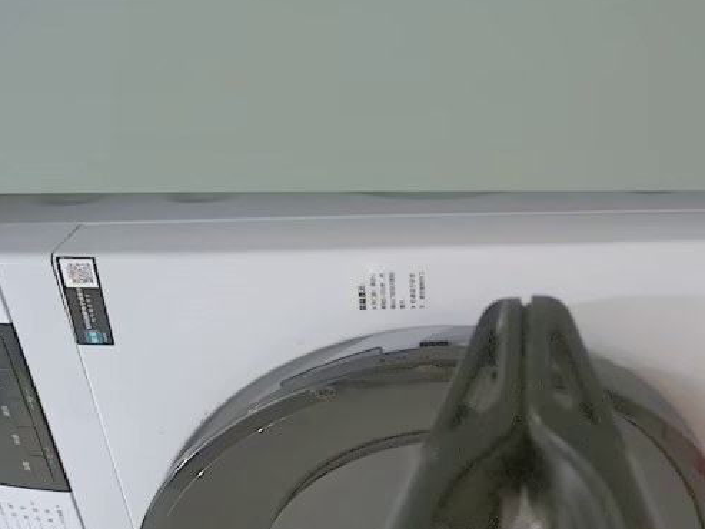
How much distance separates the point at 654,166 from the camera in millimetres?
464

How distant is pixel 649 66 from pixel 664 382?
250 mm

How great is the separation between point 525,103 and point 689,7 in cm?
12.4

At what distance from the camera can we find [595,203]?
495mm

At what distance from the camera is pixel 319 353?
0.53 meters

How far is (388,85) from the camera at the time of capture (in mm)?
460

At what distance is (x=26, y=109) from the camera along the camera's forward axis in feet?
1.60

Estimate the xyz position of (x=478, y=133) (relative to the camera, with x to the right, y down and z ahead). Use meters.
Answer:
(0.084, -0.089, 0.468)

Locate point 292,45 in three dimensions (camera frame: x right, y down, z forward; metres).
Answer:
(-0.036, -0.137, 0.456)

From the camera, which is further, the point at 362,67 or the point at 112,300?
the point at 112,300

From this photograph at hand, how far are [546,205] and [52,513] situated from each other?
0.47 m

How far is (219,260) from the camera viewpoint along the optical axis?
0.51 m

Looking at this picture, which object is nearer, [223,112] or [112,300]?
[223,112]

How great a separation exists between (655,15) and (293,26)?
0.23 metres

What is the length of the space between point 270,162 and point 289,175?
14mm

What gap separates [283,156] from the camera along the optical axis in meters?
0.49

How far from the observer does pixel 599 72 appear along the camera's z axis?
441 mm

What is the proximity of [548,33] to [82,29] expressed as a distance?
11.13 inches

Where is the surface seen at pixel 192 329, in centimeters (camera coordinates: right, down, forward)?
(-10.9, 4.6, 53.5)

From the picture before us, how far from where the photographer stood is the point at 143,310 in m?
0.53
